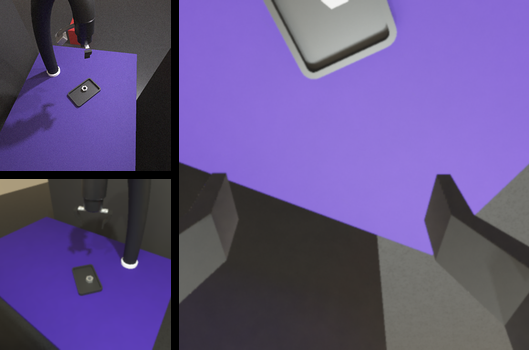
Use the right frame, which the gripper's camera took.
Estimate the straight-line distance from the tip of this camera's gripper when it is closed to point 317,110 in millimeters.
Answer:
339

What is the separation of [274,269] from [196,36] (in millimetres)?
457

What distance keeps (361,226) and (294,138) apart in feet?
0.672

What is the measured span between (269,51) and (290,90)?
0.176 feet

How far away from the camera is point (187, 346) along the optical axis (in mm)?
491

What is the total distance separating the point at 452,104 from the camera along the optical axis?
0.435 meters

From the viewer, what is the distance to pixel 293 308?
622 mm

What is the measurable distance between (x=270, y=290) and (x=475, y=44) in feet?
1.755

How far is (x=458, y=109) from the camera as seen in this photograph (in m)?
0.440

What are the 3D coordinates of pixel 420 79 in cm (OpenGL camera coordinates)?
(8.3, 11.8, -41.5)

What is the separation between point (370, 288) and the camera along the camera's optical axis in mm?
750

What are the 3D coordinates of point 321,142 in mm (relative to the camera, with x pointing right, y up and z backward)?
(-46, 46, -469)

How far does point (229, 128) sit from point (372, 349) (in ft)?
1.619

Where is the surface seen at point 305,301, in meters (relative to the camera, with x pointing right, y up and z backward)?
(-0.097, -0.250, -0.646)

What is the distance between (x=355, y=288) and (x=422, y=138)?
410 mm

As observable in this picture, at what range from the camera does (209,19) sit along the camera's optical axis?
367mm

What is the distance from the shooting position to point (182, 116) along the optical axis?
1.444 ft

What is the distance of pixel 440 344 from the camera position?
7.833ft

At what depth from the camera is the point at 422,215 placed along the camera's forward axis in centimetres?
55.8
